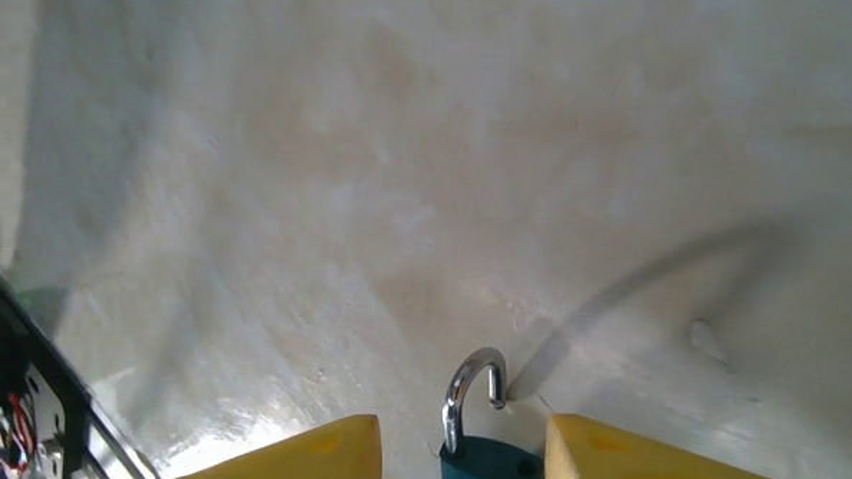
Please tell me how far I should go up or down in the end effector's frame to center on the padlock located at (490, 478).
Down: 3.6 centimetres.

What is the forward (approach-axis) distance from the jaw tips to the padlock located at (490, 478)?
Approx. 2.4 centimetres.

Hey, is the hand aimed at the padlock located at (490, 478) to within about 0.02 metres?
No.

